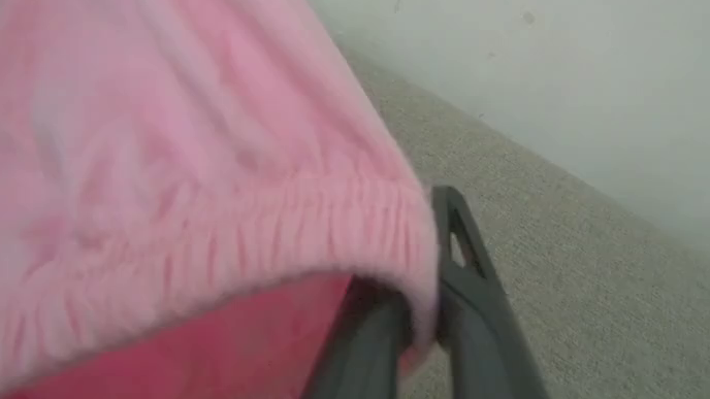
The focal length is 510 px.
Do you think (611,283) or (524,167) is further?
(524,167)

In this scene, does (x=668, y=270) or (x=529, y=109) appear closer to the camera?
(x=668, y=270)

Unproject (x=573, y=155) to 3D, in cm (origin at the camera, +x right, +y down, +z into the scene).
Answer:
(20.0, -3.9, 45.0)

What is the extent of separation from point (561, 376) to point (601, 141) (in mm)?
273

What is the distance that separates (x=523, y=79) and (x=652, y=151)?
0.126m

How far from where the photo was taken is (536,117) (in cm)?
45.1

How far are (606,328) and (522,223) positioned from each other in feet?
0.229

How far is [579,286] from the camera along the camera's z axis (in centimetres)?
26.2

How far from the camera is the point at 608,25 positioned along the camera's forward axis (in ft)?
1.203

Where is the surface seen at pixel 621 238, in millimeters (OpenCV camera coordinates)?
(165, 26, 303)

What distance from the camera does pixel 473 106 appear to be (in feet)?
1.600

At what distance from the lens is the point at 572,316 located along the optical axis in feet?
0.807

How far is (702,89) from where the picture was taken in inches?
13.79

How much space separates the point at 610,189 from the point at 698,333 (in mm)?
208

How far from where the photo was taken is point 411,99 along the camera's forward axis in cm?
35.4

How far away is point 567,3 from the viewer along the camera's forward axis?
37.7 cm

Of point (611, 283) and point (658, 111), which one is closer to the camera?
point (611, 283)
